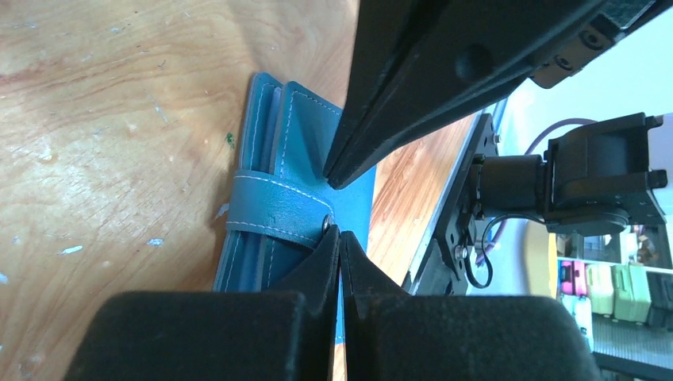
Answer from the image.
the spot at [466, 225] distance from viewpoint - 311 millimetres
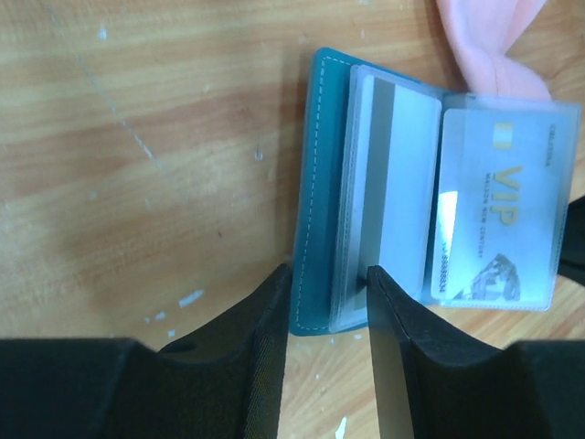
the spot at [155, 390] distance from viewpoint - 37 millimetres
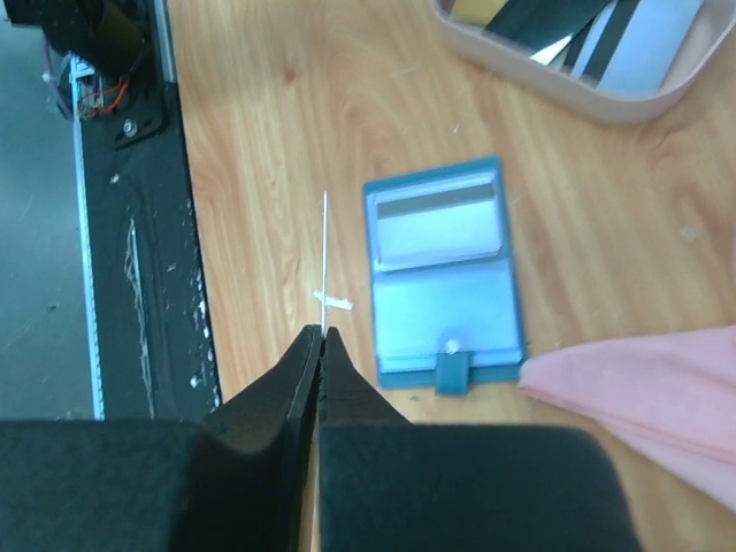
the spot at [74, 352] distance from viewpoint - 448 millimetres
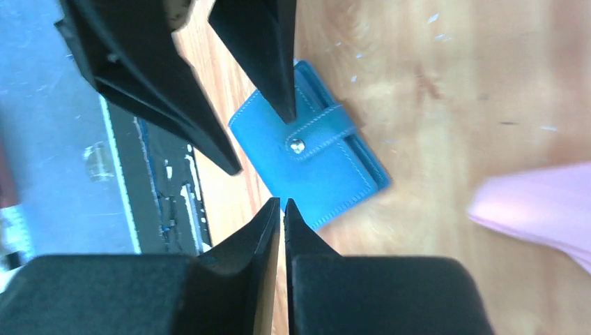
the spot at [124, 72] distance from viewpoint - 130 millimetres
